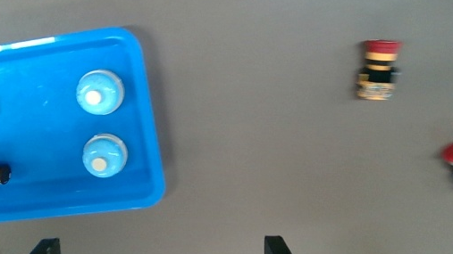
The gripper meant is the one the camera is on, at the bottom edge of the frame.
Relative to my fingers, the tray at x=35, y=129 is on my left.
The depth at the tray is 52 cm.
